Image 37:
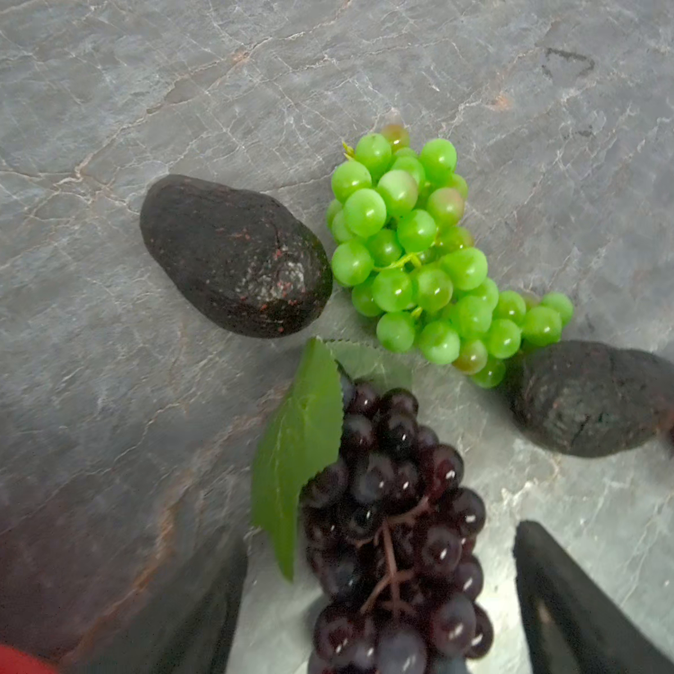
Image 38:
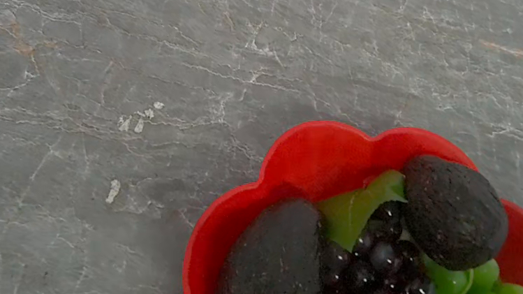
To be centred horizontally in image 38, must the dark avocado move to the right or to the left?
left

